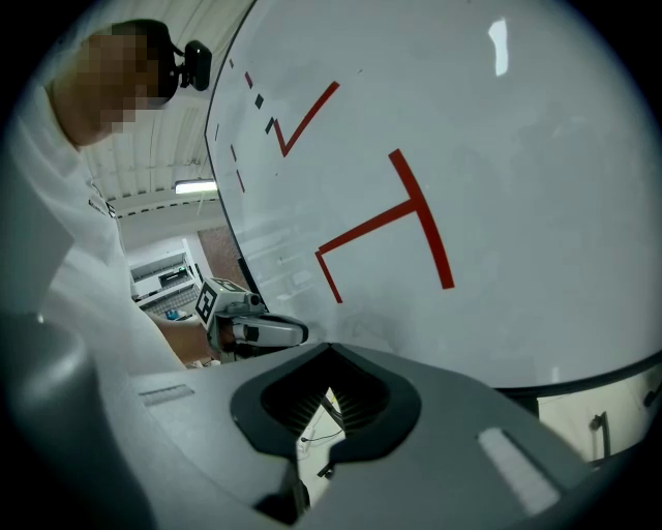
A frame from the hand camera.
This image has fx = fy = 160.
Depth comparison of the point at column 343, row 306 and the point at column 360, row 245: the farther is the point at column 343, row 306.
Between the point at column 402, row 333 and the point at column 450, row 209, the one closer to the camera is the point at column 450, row 209.
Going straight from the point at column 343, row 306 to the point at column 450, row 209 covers 17.3 centimetres.
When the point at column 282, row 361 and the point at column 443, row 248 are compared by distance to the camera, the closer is the point at column 282, row 361.
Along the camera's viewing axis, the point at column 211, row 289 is 20.1 centimetres out.
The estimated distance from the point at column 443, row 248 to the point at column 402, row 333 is 10.9 centimetres.
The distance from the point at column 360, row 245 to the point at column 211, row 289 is 22.2 centimetres.
